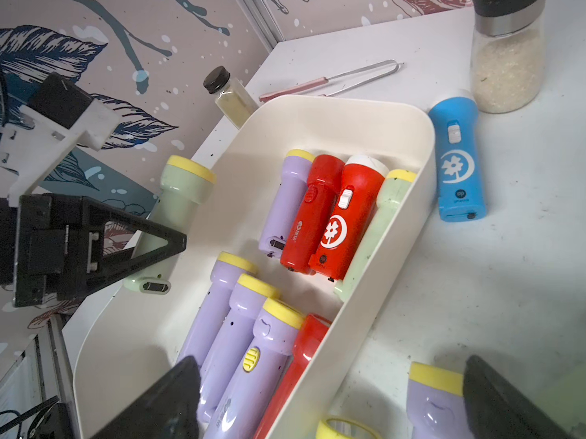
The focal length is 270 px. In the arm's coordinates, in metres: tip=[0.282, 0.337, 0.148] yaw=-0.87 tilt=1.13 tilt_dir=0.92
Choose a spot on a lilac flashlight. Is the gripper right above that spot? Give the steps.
Lilac flashlight: at (298, 161)
Spot straight below the gripper: (410, 396)
Gap right in the picture ≈ -0.083 m
Gap up in the picture ≈ 0.218 m
Picture right, in the arm's axes = (cos(yaw), sin(yaw)) = (cos(-0.87), sin(-0.87)) = (0.645, -0.764)
Picture up, in the arm's axes = (-sin(yaw), cos(yaw)) = (0.764, 0.645)
Move = gap right * picture right + gap up * picture up = -0.083 * (0.645, -0.764) + 0.218 * (0.764, 0.645) = (0.113, 0.204) m
Goal = tip + move = (0.282, 0.337) + (0.113, 0.204) = (0.395, 0.541) m
Distance to move = sqrt(0.113^2 + 0.204^2) = 0.233 m
Lined up (within 0.02 m)? 0.233 >= 0.02, so no
